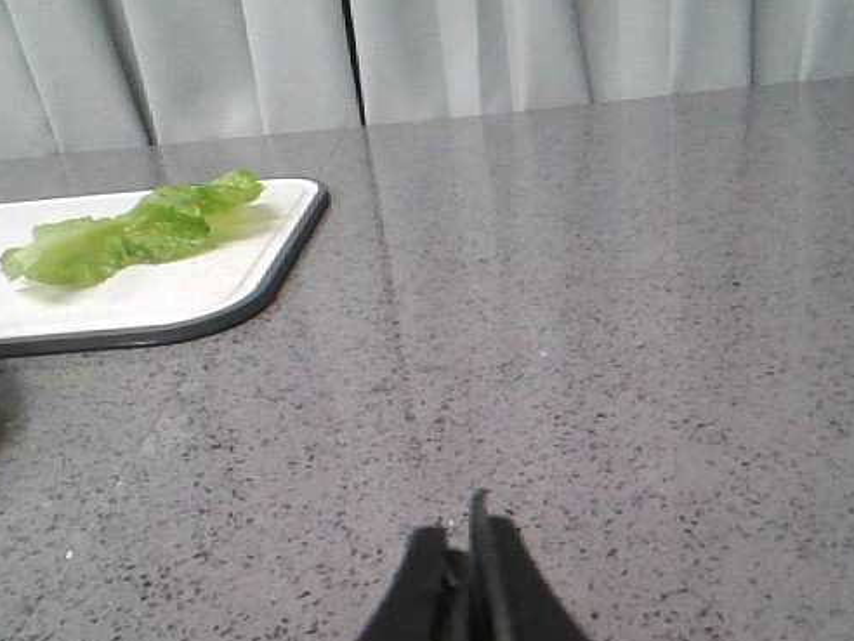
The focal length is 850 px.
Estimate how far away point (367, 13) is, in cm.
72.6
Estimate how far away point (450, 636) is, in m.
0.09
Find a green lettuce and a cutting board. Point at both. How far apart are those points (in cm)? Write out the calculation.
Green lettuce: pixel (134, 230), depth ~ 47.8 cm
Cutting board: pixel (162, 297), depth ~ 42.2 cm
Offset in the image plane ~ 5.3 cm
Depth offset = 47.8 - 42.2 = 5.6 cm
Total distance = sqrt(offset in the image plane**2 + depth offset**2) = sqrt(5.3**2 + 5.6**2) = 7.7 cm
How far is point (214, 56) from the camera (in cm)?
75.6
